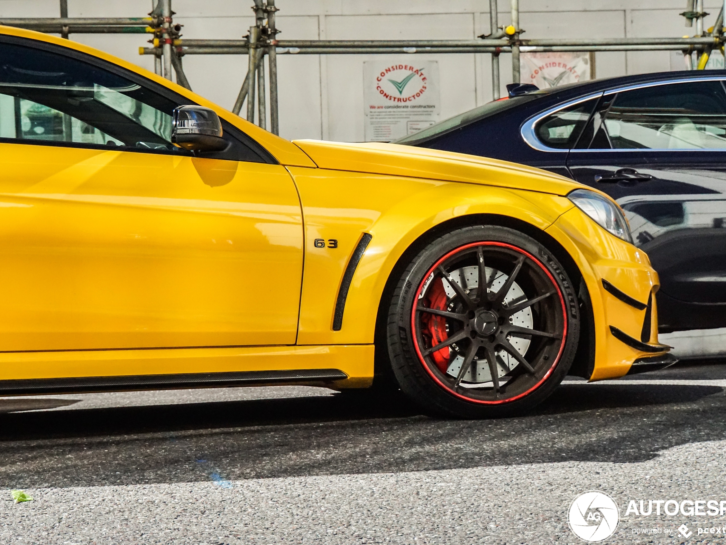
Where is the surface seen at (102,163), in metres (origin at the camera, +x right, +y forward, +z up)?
(-0.92, 3.49, 0.39)

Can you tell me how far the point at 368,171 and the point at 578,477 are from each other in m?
1.43

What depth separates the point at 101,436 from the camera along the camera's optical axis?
3759 millimetres

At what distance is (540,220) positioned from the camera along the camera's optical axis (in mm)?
3900

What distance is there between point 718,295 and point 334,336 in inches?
89.6

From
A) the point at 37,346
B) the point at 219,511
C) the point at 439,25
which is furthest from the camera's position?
the point at 439,25

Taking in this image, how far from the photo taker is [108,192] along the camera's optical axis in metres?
3.45

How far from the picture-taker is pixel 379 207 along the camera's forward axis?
12.2 ft

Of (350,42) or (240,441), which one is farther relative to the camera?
(350,42)

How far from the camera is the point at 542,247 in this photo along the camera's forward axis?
12.8 feet

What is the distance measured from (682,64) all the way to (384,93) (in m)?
3.06

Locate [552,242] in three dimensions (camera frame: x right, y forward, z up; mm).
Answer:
(756, 3960, 119)

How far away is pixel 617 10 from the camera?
10.2 m

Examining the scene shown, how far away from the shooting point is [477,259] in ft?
12.6

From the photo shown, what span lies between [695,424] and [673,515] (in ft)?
4.10

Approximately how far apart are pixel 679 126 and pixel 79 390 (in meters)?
3.40

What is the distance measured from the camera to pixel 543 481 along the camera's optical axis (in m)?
2.92

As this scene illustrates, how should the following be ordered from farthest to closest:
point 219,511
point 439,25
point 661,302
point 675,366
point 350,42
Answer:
point 439,25
point 350,42
point 675,366
point 661,302
point 219,511

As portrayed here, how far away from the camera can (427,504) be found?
8.86ft

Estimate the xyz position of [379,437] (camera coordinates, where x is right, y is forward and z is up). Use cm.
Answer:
(6, 359, -60)

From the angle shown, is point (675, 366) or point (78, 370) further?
point (675, 366)

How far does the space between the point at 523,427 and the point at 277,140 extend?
1.42 meters
